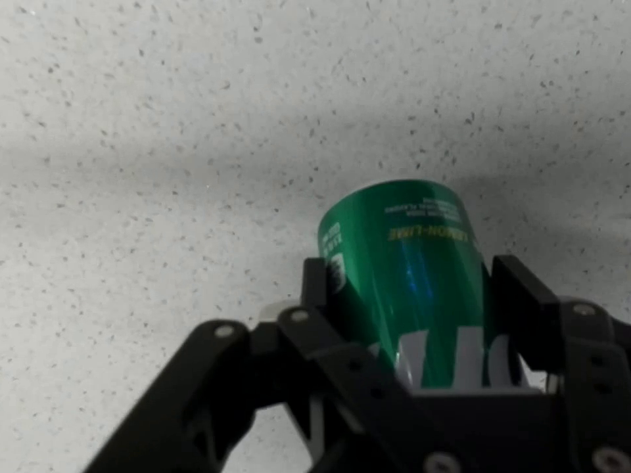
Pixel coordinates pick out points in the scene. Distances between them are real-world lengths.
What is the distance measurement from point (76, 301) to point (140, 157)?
0.279 ft

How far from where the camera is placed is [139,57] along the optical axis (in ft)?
0.656

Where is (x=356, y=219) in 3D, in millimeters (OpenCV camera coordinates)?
(14, -6, 158)

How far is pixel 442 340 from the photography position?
13.0cm

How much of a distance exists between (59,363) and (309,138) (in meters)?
0.180

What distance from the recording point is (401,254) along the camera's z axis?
0.144 meters

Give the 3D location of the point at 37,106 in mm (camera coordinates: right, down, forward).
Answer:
(-118, -55, 206)

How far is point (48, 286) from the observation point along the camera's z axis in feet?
0.790

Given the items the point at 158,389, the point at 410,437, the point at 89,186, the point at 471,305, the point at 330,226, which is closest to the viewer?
the point at 410,437

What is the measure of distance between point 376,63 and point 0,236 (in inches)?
7.55

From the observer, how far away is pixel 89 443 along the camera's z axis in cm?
28.3

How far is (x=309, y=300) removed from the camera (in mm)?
137

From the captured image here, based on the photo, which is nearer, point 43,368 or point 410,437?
point 410,437

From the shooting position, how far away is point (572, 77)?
21.0cm

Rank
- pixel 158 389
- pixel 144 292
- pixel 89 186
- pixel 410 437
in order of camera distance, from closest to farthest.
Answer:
pixel 410 437 → pixel 158 389 → pixel 89 186 → pixel 144 292

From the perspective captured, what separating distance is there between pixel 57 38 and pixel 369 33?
12.7 cm

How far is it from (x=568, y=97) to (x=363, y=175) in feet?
0.321

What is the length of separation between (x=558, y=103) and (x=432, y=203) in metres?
0.105

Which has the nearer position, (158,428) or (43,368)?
(158,428)

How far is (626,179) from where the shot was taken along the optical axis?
23.1 centimetres

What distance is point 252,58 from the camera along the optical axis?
202mm

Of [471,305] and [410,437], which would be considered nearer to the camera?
[410,437]

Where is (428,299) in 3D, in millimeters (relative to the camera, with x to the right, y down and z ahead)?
(32, 18, 136)
